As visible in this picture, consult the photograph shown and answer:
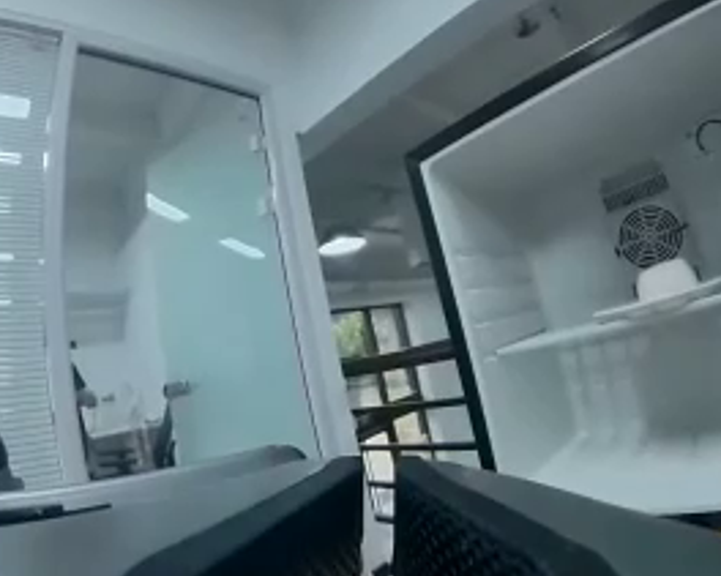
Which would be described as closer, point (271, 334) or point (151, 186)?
point (151, 186)

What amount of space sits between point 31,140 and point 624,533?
1.66 m

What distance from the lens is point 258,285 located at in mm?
1747

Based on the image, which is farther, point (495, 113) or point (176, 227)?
point (176, 227)

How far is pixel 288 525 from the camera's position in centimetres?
7.2

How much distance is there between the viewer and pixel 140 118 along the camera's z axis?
4.917 ft

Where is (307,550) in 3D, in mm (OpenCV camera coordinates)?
(-11, 53, 76)

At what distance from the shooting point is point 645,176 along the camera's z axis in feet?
1.51

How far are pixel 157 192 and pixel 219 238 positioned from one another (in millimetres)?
317

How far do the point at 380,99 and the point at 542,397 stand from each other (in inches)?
64.65

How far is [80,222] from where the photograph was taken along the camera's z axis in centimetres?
129.5

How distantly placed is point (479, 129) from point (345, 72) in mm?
1617

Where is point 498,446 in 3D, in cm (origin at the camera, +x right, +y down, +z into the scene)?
(15.0, 17.5, 42.8)

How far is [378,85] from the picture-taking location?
67.00 inches

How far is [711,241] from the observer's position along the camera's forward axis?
40.9 centimetres

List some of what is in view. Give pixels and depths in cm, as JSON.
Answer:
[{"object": "plate", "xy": [678, 298], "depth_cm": 32.7}]

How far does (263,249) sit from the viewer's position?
1799 mm

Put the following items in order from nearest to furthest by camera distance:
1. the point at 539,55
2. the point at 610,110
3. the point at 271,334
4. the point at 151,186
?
the point at 610,110
the point at 151,186
the point at 271,334
the point at 539,55
